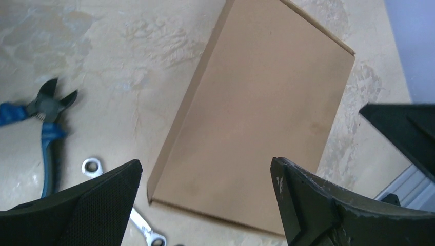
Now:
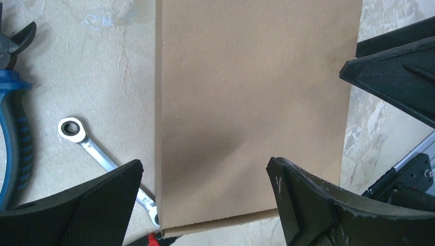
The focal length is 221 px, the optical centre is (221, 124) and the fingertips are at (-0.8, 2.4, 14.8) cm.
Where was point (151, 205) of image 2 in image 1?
[149, 233]
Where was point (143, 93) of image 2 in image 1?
[149, 140]
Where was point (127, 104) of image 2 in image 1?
[136, 148]
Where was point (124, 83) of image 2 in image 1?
[135, 132]
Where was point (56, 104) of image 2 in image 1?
[83, 147]
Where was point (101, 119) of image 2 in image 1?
[115, 160]
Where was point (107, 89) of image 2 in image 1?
[122, 136]
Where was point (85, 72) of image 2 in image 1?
[107, 123]
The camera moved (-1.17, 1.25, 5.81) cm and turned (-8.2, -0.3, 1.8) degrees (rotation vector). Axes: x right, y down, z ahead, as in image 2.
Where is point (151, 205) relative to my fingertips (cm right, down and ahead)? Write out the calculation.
In image 1: (149, 233)
Lens distortion: small
Without the rotation = (149, 233) rotated by (8.2, 0.3, -1.8) degrees = (157, 198)
Disparity in y = 198 - 205 = -7 px, too small to triangulate
Depth ≈ 21.9 cm
Right of the camera = (x - centre x) × depth / focal length = (151 - 221) × 21.9 / 221 = -6.9 cm
Down from the camera = (y - centre y) × depth / focal length = (205 - 124) × 21.9 / 221 = 8.0 cm
From the fingertips = (right, down, depth) - fingertips = (-6.9, 8.0, 21.9) - (-0.8, 2.4, 14.8) = (-6.1, 5.6, 7.1) cm
If I closed now, would that point be between the fingertips? no
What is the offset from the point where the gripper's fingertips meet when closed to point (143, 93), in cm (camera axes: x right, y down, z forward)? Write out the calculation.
In image 1: (149, 140)
Lens distortion: small
Without the rotation = (149, 140) rotated by (8.2, 0.3, -1.8) degrees = (150, 111)
Disparity in y = 111 - 93 = 18 px
Pixels from centre = 111 - 124 = -13 px
Depth = (focal length × move down - pixels from centre × move ahead) / disparity = (221 × 1.25 - (-13) × 5.81) / 18 = (276.25 - (-75.53)) / 18 = 351.78 / 18 = 19.5 cm
Right of the camera = (x - centre x) × depth / focal length = (143 - 221) × 19.5 / 221 = -6.9 cm
Down from the camera = (y - centre y) × depth / focal length = (93 - 124) × 19.5 / 221 = -2.7 cm
From the fingertips = (right, down, depth) - fingertips = (-6.9, -2.7, 19.5) - (-0.8, 2.4, 14.8) = (-6.1, -5.1, 4.7) cm
If I closed now, would that point be between the fingertips? no
